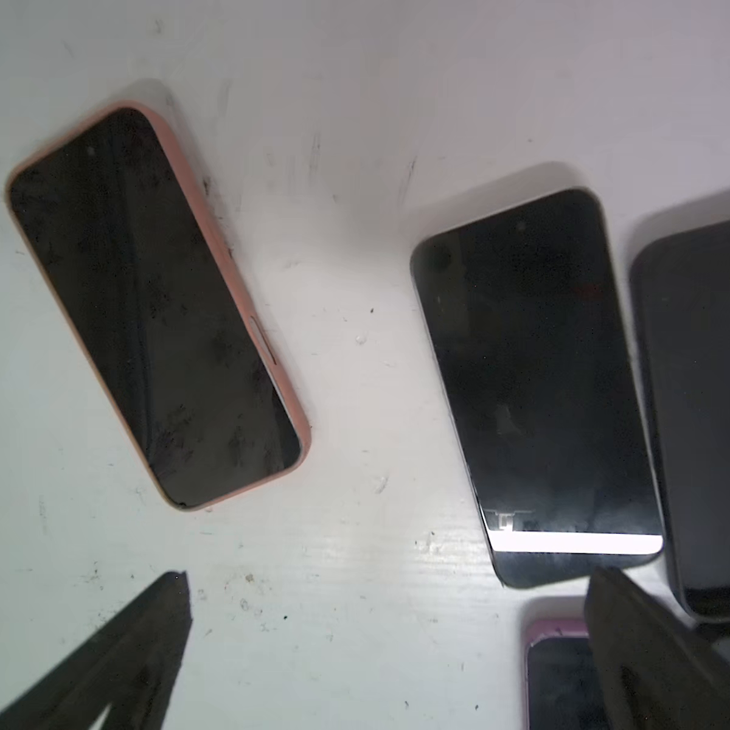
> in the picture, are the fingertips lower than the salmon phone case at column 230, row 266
Yep
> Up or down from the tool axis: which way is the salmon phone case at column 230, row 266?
Up
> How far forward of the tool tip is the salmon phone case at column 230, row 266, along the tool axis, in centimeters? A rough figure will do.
10 centimeters
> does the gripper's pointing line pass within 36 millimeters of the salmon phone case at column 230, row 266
Nope
